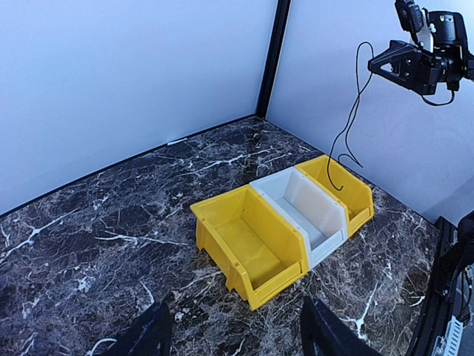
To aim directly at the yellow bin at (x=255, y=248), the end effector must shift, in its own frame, down.
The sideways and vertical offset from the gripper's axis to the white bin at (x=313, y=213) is 16 cm to the right and 17 cm down.
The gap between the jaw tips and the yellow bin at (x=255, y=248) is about 36 cm.
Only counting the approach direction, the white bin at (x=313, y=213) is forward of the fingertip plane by 36 cm.
